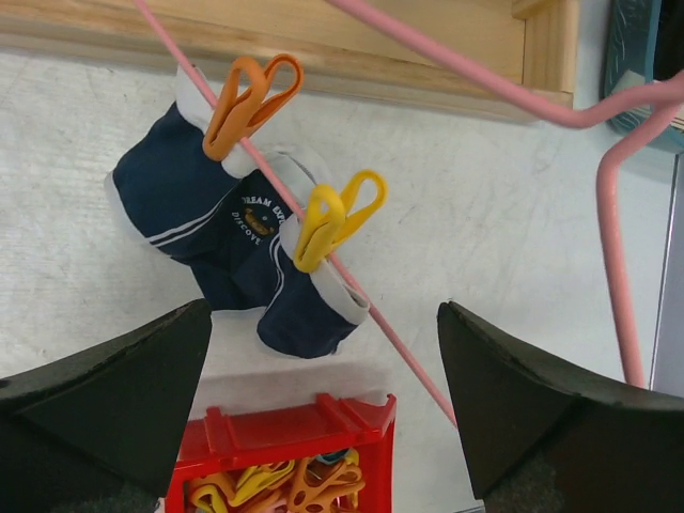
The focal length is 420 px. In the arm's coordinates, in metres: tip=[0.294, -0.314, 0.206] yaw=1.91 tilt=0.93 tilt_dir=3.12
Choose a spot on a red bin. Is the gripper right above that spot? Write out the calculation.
Red bin: at (290, 429)
Spot straight below the gripper: (231, 274)
Offset right in the picture ≈ 0.034 m
Offset up in the picture ≈ -0.111 m
Picture right, in the arm's axes = (cos(yaw), sin(yaw)) = (cos(1.91), sin(1.91)) = (-0.333, 0.943)
Picture up, in the arm's axes = (-sin(yaw), cos(yaw)) = (-0.943, -0.333)
Move = offset right × picture right + offset up × picture up = 0.034 × (-0.333, 0.943) + (-0.111) × (-0.943, -0.333) = (0.093, 0.069) m
Goal = tip + move = (0.294, -0.314) + (0.093, 0.069) = (0.387, -0.245) m
Length of the move = √(0.093² + 0.069²) = 0.116 m
Lined up (within 0.02 m)? 0.116 ≥ 0.02, so no
